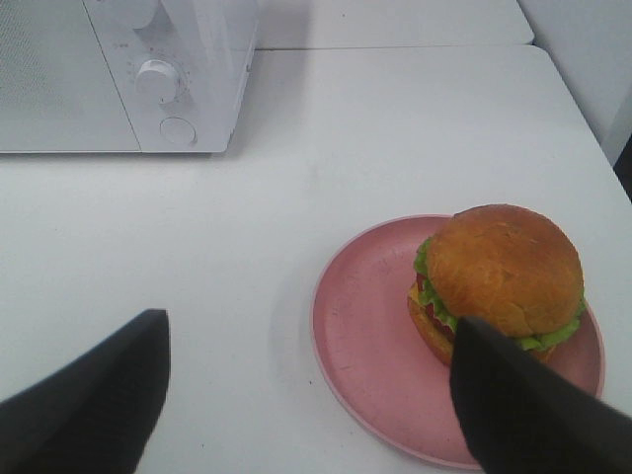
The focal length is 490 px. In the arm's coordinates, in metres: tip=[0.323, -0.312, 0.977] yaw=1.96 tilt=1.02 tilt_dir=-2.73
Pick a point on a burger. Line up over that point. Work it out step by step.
Burger: pixel (503, 272)
Where the gripper would land: below the picture
Offset right in the picture ≈ 0.108 m
Offset up in the picture ≈ 0.118 m
Picture right, in the arm's axes = (cos(yaw), sin(yaw)) = (cos(1.96), sin(1.96)) = (-0.379, 0.925)
Picture up, in the arm's axes = (-sin(yaw), cos(yaw)) = (-0.925, -0.379)
Move = offset right × picture right + offset up × picture up = 0.108 × (-0.379, 0.925) + 0.118 × (-0.925, -0.379) = (-0.150, 0.055) m
Target = tip + move = (0.323, -0.312) + (-0.150, 0.055) = (0.173, -0.257) m
Distance to move = √((-0.150)² + 0.055²) = 0.160 m
Already lined up (within 0.02 m)? 0.160 ≥ 0.02, so no
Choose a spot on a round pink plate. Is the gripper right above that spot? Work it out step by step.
Round pink plate: pixel (370, 337)
Where the gripper would land: below the picture
Offset right in the picture ≈ 0.034 m
Offset up in the picture ≈ 0.123 m
Picture right, in the arm's axes = (cos(yaw), sin(yaw)) = (cos(1.96), sin(1.96)) = (-0.379, 0.925)
Picture up, in the arm's axes = (-sin(yaw), cos(yaw)) = (-0.925, -0.379)
Move = offset right × picture right + offset up × picture up = 0.034 × (-0.379, 0.925) + 0.123 × (-0.925, -0.379) = (-0.127, -0.015) m
Target = tip + move = (0.323, -0.312) + (-0.127, -0.015) = (0.196, -0.327) m
Distance to move = √((-0.127)² + (-0.015)²) = 0.128 m
Lined up (within 0.02 m)? 0.128 ≥ 0.02, so no
